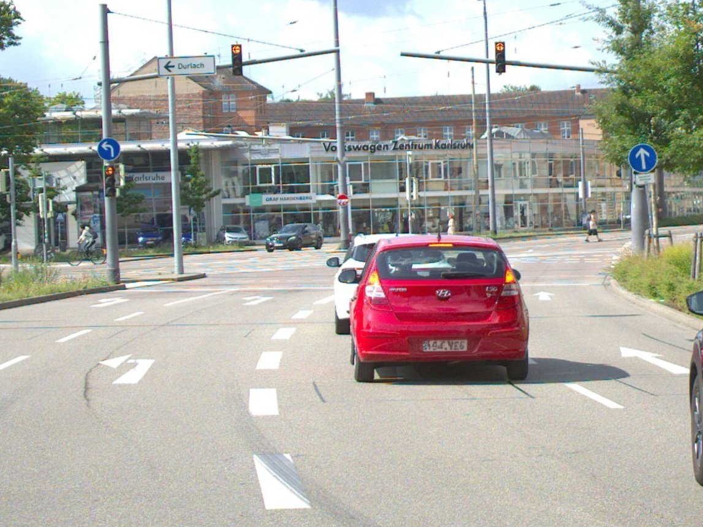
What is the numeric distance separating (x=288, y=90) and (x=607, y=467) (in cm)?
4204

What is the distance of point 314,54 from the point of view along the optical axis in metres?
54.8

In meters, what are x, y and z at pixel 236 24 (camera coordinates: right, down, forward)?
(-2.99, -6.16, 54.65)

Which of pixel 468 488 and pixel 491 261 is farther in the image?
pixel 491 261

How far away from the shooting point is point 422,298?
20334 millimetres

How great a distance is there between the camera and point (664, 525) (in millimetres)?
10746

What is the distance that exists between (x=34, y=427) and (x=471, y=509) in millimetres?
5992

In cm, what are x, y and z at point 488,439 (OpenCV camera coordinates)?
(99, 127, 1518)

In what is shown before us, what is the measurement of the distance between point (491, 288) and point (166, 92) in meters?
35.1

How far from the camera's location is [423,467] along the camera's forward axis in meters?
13.4

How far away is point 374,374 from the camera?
21907mm

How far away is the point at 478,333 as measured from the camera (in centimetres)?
2023

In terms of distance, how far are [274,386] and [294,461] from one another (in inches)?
256

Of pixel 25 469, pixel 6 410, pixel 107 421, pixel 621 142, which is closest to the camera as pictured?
pixel 25 469

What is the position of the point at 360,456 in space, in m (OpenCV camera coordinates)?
(0.06, 1.29, 14.22)

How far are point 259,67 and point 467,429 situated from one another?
39.0 metres

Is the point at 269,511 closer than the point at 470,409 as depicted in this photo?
Yes

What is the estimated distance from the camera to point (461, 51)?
55.0 metres

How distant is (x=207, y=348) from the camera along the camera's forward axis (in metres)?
26.9

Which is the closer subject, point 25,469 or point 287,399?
point 25,469

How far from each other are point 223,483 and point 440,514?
1931mm

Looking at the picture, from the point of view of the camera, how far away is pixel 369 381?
2089 centimetres

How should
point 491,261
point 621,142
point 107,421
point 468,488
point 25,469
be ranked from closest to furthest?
1. point 468,488
2. point 25,469
3. point 107,421
4. point 491,261
5. point 621,142
